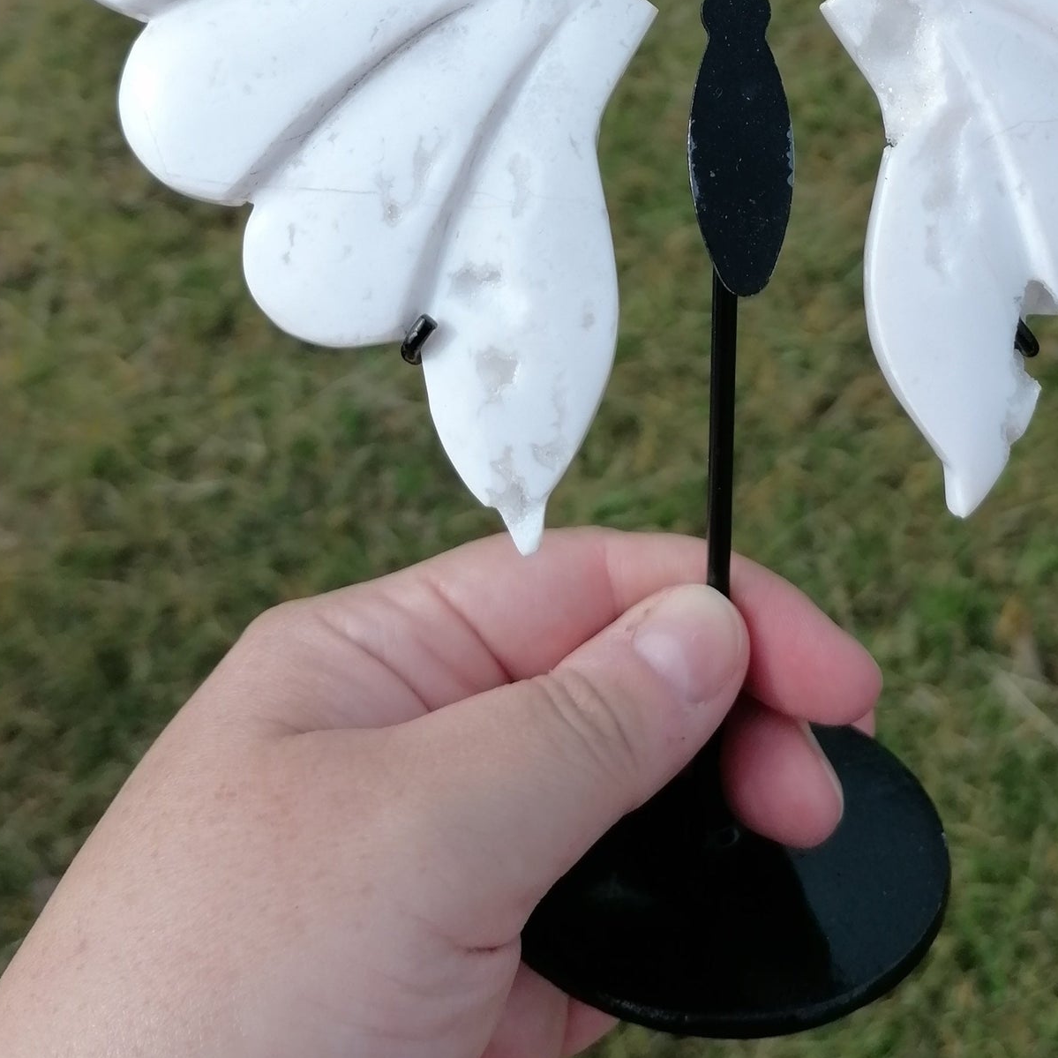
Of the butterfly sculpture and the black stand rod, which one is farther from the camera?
The black stand rod
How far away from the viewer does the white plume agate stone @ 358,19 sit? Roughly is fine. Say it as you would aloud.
Two hundred ninety-seven millimetres
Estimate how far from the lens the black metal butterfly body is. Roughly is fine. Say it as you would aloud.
Three hundred six millimetres
